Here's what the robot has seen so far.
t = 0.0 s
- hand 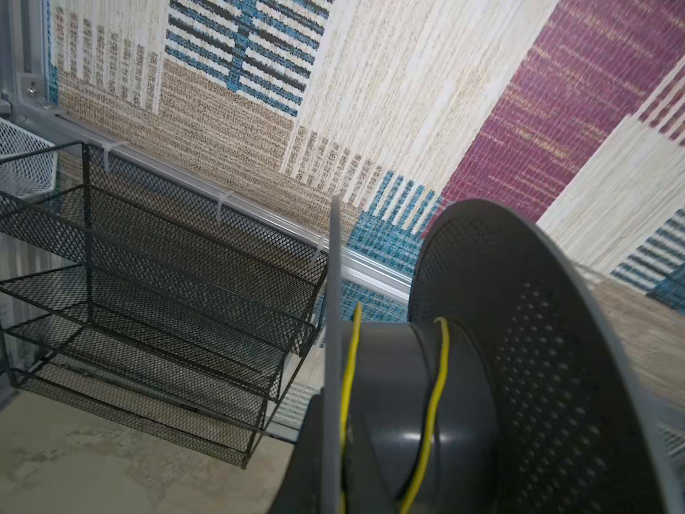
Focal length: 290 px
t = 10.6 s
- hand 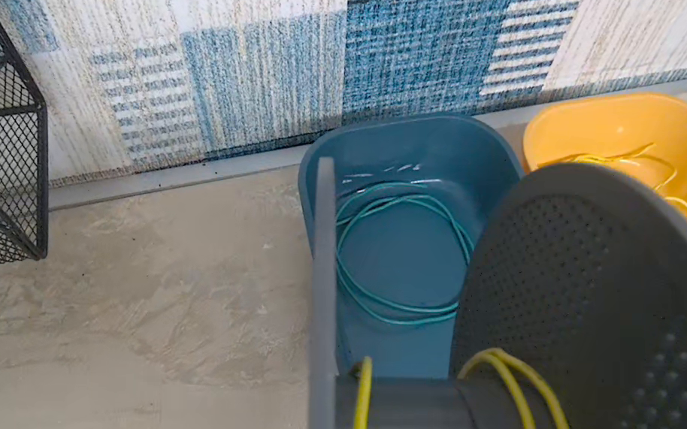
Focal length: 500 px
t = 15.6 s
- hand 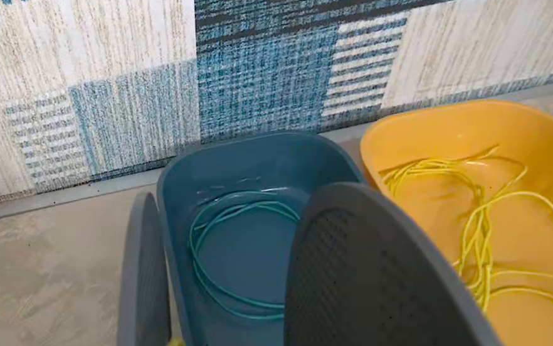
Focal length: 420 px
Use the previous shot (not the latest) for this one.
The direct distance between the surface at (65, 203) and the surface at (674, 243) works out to 45.1 centimeters.
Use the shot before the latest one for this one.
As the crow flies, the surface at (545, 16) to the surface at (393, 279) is 26.0 centimeters.
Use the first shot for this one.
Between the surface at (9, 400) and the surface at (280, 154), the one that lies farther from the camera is the surface at (9, 400).
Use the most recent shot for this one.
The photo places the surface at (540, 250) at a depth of 43.2 centimeters.
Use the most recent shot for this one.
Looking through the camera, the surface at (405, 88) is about 54.7 centimeters away.
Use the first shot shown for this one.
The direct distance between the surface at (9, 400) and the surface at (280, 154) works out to 53.6 centimeters.
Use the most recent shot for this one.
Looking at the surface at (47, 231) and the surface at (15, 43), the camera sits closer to the surface at (15, 43).
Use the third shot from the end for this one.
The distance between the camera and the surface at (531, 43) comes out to 29.1 centimeters.
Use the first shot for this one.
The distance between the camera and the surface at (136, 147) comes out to 36.3 centimeters.
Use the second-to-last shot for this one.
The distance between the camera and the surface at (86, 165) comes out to 45.4 centimeters.
